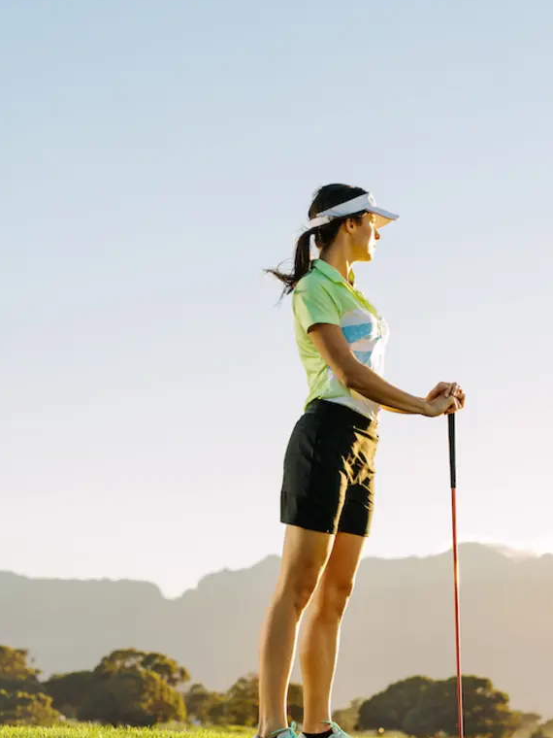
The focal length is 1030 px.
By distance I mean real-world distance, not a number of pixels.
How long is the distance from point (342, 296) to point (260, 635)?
2047 millimetres

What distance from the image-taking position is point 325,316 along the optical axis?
5.99 meters

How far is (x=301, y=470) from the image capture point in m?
5.83

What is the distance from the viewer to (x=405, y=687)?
205 feet

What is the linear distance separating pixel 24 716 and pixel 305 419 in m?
51.2

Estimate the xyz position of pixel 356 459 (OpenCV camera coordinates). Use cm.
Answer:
(47, 53, 602)

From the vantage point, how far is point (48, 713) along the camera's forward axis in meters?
54.7

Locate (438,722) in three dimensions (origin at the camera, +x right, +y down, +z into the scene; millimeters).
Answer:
(8876, 19425, 56245)

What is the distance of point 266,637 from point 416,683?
196 feet

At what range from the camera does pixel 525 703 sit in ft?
249

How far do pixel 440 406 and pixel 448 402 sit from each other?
6cm

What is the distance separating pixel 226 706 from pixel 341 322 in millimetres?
58207

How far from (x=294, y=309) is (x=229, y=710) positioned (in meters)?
56.2

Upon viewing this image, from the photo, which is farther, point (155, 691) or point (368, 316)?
point (155, 691)

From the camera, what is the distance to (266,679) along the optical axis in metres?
5.85

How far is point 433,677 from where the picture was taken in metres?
64.2

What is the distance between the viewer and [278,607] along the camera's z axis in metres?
5.80

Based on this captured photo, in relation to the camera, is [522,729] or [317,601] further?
[522,729]

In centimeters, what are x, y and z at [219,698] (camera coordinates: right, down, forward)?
(-350, 2037, 6368)

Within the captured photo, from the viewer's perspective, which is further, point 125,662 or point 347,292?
point 125,662

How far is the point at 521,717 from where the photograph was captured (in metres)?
62.8
